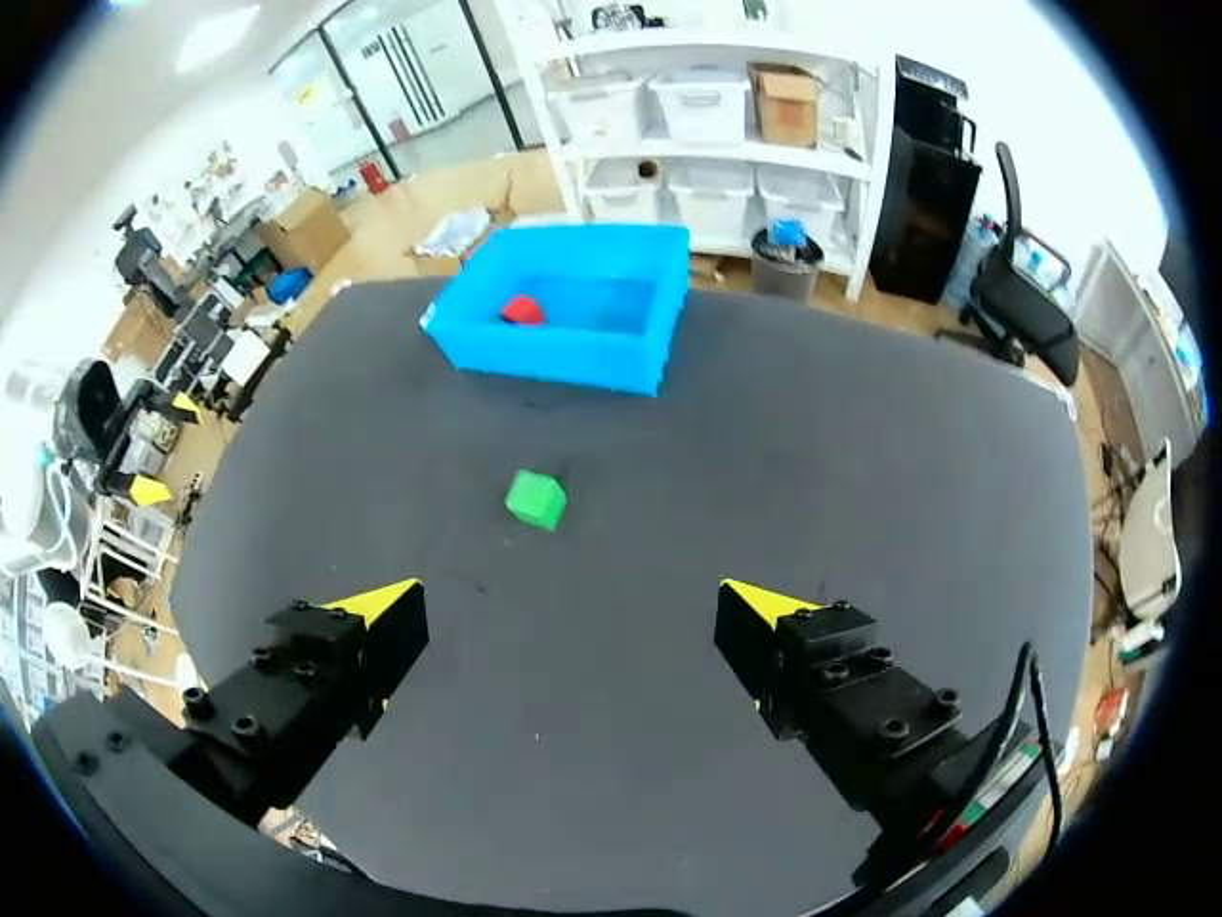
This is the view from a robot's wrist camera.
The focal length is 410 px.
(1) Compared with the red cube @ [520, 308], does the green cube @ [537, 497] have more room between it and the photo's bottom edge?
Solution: no
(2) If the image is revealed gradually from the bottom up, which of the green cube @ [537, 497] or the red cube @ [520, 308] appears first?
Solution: the green cube
